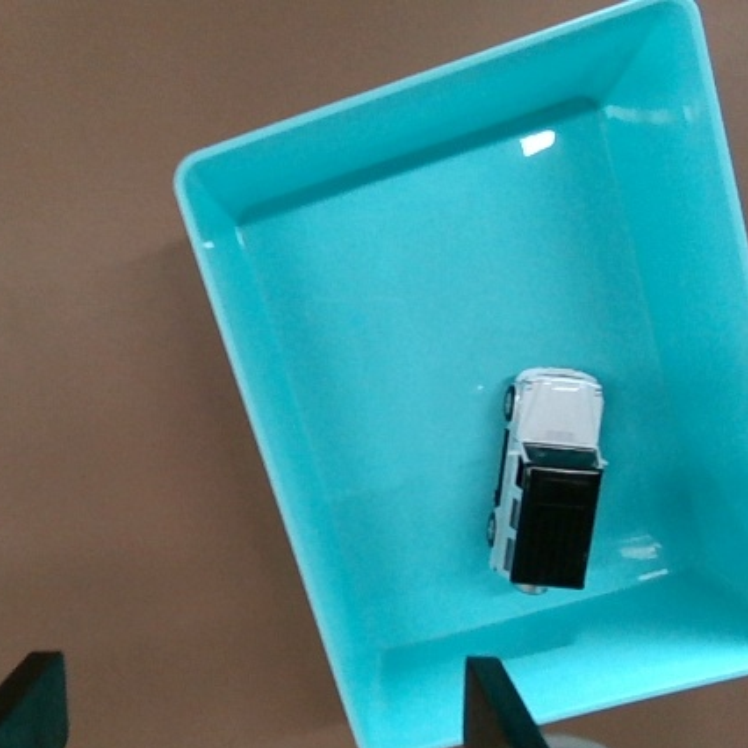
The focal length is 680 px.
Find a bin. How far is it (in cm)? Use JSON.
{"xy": [280, 476], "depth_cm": 34.4}
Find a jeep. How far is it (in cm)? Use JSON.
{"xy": [550, 480], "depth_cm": 37.4}
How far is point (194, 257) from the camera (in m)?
0.419
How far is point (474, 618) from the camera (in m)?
0.445
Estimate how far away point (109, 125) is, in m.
0.409
